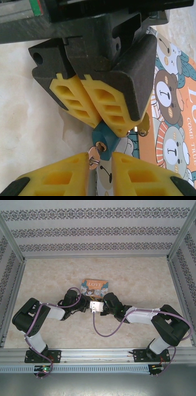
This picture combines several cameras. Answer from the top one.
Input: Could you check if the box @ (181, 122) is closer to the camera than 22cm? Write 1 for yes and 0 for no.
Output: 1
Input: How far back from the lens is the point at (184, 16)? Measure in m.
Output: 0.446m or so.
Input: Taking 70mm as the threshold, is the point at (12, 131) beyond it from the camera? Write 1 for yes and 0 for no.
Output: 1
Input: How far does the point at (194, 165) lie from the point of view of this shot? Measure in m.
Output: Roughly 0.155m from the viewpoint.
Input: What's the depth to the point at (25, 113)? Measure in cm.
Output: Roughly 14.0cm from the viewpoint.
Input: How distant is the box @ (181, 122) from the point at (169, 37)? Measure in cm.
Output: Just about 26.2cm.
